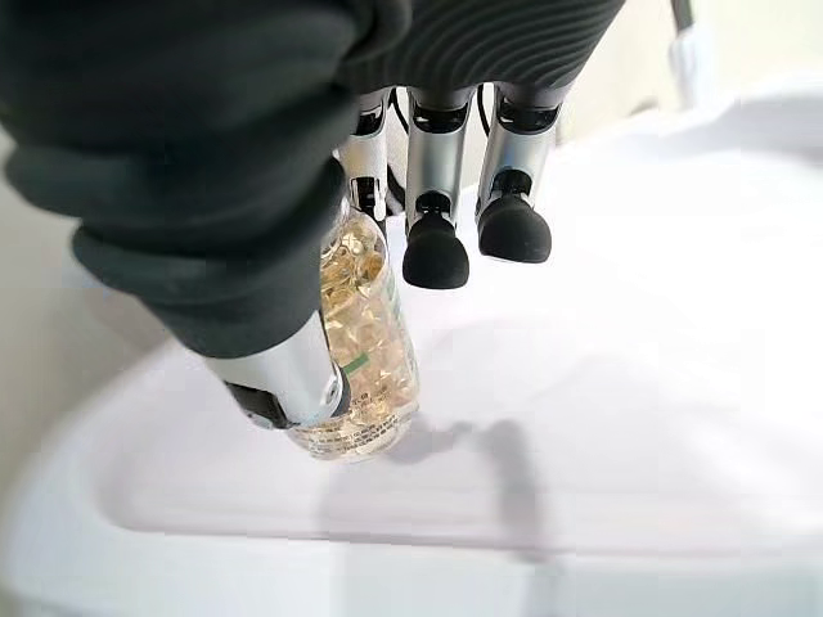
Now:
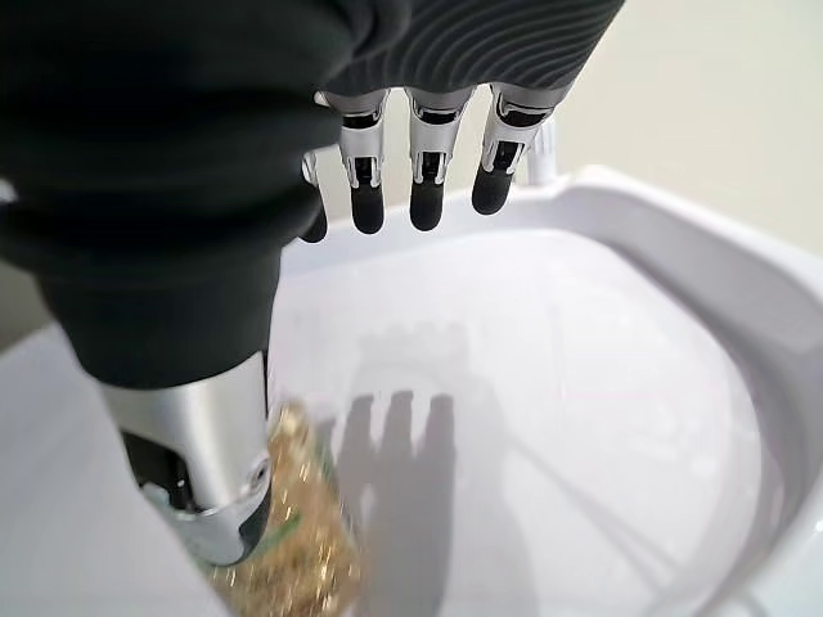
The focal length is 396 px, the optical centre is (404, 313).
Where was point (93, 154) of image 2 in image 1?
on the gripper
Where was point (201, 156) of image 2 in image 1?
on the gripper
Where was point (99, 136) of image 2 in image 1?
on the gripper
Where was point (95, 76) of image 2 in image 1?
on the gripper
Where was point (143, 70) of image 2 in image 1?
on the gripper
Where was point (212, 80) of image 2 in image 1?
on the gripper
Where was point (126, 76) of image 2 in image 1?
on the gripper
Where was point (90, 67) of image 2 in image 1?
on the gripper
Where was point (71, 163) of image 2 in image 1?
on the gripper
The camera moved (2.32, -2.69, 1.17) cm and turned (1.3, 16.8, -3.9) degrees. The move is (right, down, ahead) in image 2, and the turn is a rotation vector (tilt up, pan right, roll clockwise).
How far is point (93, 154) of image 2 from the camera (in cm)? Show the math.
Same point in image 1: it moves with the camera, so can't triangulate
Estimated depth: about 4.1 cm
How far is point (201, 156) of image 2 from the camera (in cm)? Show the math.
Same point in image 1: it moves with the camera, so can't triangulate
Estimated depth: about 4.4 cm
